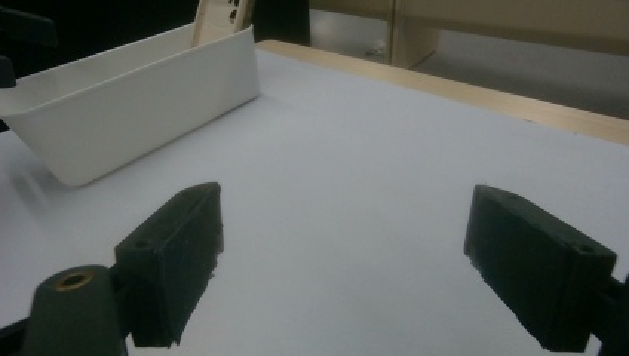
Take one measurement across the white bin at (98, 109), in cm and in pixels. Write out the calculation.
Physical size ≈ 25.7 cm
Edges: (22, 140), (255, 66)
Size in the image = √((255 - 22)² + (140 - 66)²) = 244 px
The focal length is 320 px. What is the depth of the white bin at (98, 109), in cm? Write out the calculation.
Distance from the camera = focal length × physical size / size in the image = 320 × 25.7 / 244 = 33.7 cm
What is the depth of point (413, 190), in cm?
29.5
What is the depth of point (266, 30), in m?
1.315
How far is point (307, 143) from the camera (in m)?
0.365
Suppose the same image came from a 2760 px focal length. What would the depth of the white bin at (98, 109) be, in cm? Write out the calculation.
Distance from the camera = focal length × physical size / size in the image = 2760 × 25.7 / 244 = 290.7 cm
